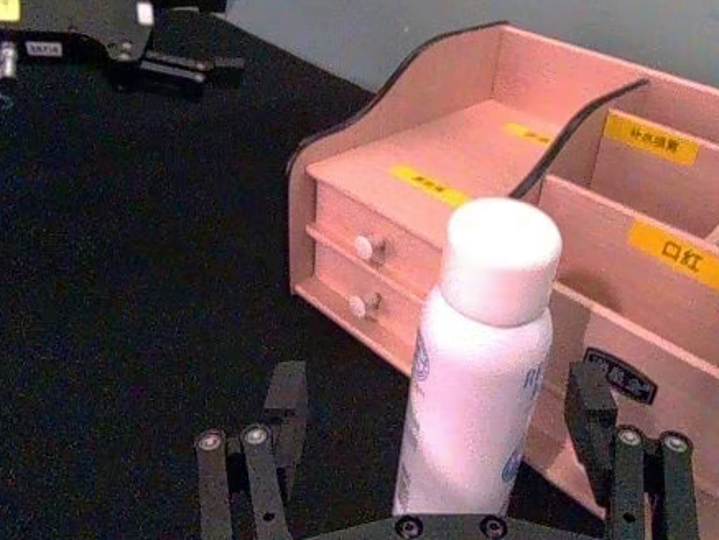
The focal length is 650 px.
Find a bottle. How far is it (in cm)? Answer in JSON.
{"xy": [482, 344], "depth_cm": 19.5}
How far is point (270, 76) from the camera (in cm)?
70.3
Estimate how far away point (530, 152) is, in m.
0.394
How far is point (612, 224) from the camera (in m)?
0.300
